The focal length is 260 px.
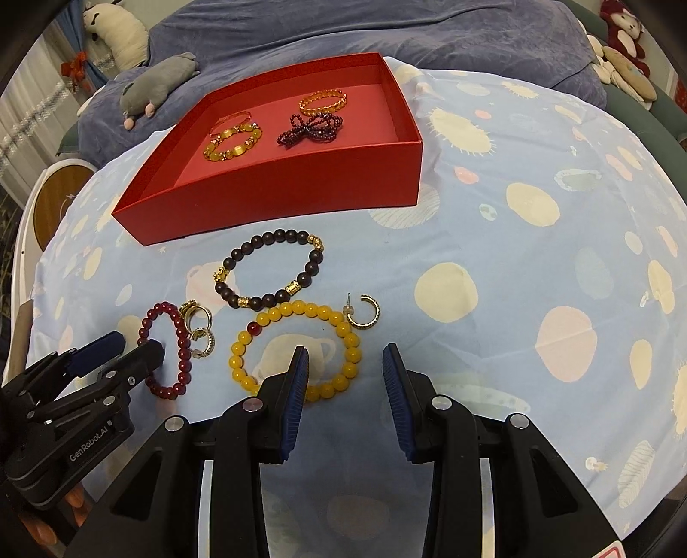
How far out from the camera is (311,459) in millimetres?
106

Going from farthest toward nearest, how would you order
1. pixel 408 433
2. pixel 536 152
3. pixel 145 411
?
1. pixel 536 152
2. pixel 145 411
3. pixel 408 433

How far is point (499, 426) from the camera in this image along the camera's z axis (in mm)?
69

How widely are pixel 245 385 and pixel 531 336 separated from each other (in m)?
0.153

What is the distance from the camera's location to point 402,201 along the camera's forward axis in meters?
0.159

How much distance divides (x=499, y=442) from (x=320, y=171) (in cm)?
14.9

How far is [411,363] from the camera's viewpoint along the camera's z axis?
0.121 metres

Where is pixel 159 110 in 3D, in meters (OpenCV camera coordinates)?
(-0.709, -0.684, 0.655)

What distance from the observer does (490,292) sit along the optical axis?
0.129 metres

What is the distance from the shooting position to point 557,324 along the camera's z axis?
113 millimetres

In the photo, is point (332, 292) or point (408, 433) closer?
point (408, 433)

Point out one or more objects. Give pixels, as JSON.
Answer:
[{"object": "lone gold hoop", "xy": [365, 311]}, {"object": "yellow bracelet", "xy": [352, 355]}, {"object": "dark bracelet", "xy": [271, 271]}]

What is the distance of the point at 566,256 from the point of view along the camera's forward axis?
0.424ft

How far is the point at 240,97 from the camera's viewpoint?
274mm

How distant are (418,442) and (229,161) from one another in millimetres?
275

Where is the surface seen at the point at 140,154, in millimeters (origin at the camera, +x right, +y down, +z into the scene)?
(-370, -243, 328)

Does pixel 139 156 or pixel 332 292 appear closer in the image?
pixel 332 292

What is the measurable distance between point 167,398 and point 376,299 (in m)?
0.141
